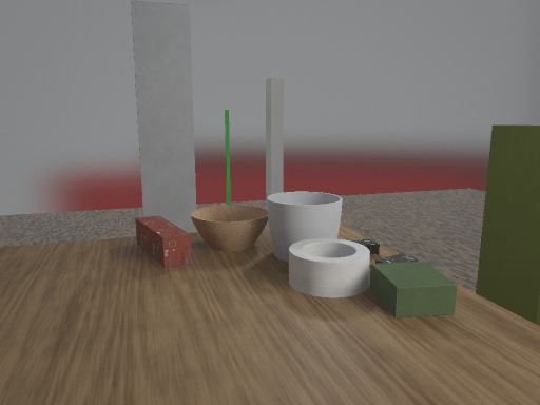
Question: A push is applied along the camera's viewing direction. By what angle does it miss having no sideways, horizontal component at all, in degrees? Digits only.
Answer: 79

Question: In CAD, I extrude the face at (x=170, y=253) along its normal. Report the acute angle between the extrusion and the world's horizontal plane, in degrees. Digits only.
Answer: 0

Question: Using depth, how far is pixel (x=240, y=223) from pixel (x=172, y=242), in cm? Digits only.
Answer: 11.6

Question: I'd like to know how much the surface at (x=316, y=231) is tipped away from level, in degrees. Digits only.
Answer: 83

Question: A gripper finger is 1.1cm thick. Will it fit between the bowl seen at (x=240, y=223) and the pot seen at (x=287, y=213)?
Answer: No

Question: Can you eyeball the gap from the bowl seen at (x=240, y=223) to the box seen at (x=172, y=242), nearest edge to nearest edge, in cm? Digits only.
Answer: 3.0

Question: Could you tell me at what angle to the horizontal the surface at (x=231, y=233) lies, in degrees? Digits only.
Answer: 64

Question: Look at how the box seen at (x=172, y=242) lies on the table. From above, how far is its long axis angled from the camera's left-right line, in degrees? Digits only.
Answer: 58

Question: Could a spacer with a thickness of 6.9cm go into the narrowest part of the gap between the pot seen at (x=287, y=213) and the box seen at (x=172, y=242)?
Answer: Yes

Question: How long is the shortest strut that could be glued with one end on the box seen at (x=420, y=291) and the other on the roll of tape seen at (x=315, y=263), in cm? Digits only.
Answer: 0.5

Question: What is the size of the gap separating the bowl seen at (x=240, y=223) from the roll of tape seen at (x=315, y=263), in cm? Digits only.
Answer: 11.0

